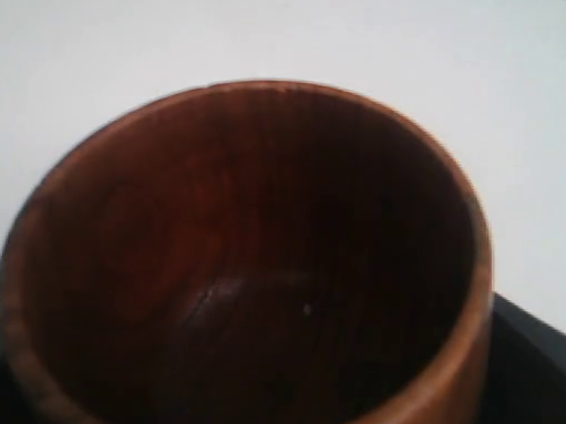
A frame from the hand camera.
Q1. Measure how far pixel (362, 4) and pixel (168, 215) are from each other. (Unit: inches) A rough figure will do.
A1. 15 inches

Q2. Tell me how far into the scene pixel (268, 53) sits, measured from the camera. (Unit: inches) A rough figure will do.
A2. 16 inches

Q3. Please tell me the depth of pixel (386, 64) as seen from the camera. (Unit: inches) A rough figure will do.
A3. 16 inches

